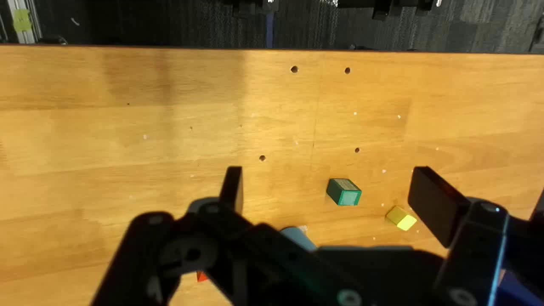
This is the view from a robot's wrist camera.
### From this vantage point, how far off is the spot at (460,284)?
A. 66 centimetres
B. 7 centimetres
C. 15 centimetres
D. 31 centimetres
B. 7 centimetres

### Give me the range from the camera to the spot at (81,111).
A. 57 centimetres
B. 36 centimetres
B. 36 centimetres

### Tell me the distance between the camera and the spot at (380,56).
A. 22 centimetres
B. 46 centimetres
B. 46 centimetres

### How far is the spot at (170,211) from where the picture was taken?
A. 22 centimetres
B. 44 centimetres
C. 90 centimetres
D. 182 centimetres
B. 44 centimetres

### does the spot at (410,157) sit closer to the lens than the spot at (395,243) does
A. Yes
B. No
A. Yes

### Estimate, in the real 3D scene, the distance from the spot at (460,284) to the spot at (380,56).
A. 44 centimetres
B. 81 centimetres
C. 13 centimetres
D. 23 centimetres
A. 44 centimetres

